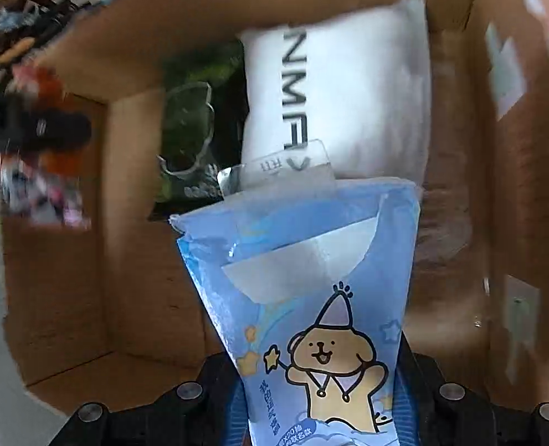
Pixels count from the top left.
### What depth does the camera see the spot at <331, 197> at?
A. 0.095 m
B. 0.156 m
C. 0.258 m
A. 0.095 m

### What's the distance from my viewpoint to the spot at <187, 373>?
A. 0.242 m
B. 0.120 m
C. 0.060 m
A. 0.242 m

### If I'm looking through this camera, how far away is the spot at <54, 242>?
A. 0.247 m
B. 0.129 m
A. 0.247 m

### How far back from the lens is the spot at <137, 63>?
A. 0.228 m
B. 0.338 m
A. 0.228 m

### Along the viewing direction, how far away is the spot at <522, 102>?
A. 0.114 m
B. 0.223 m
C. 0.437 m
A. 0.114 m

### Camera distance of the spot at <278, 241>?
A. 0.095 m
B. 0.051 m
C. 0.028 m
A. 0.095 m

